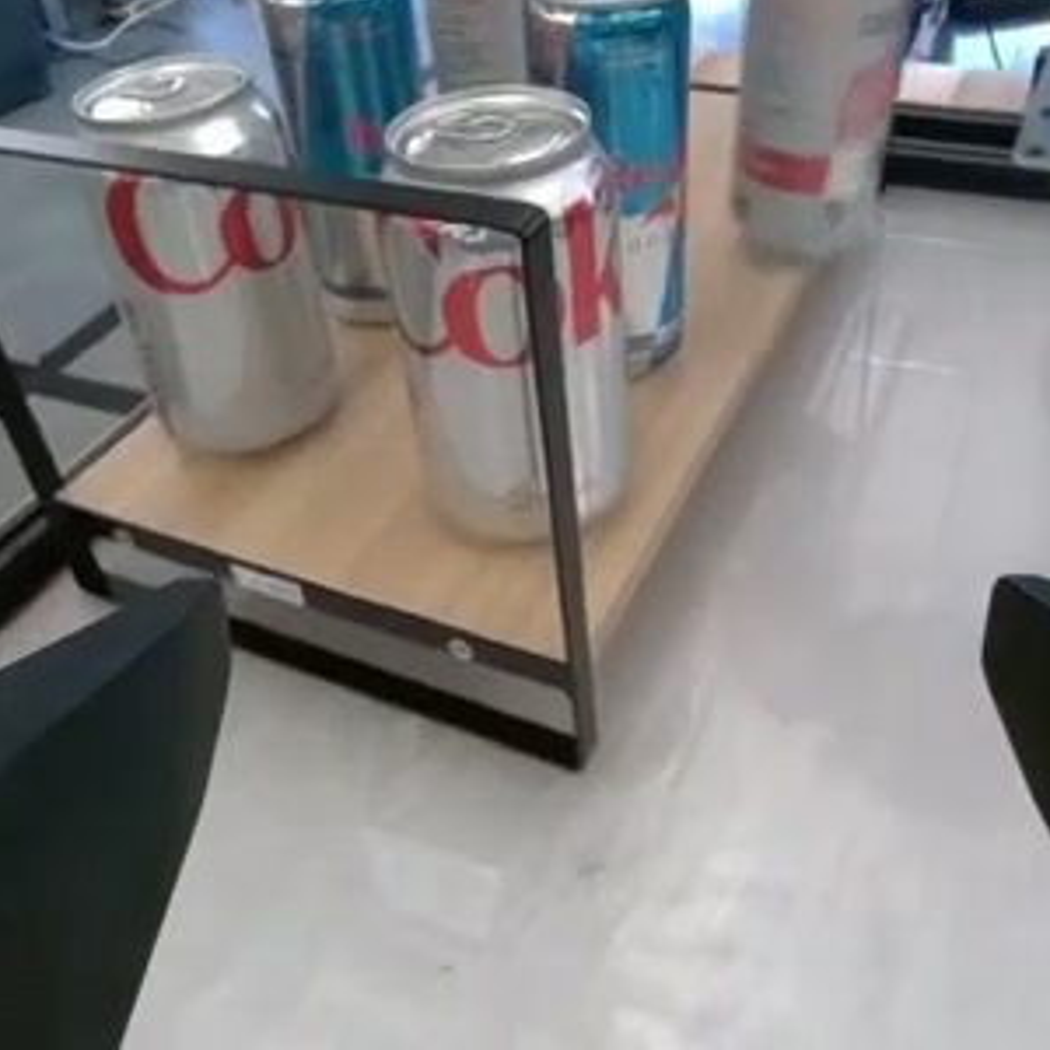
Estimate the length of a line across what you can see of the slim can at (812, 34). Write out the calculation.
Actual size: about 5.3 cm
Edge pixels: (748, 27), (904, 44)
Size in the image = sqrt((904 - 748)^2 + (44 - 27)^2) = 157 px
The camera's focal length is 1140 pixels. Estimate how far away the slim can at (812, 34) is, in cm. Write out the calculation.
Depth = focal length * actual size / size in the image = 1140 * 5.3 / 157 = 38.5 cm
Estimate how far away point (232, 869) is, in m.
0.324
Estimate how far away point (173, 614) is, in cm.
9.6
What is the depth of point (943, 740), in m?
0.335
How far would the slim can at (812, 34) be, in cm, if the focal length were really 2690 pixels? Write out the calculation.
Depth = focal length * actual size / size in the image = 2690 * 5.3 / 157 = 90.8 cm
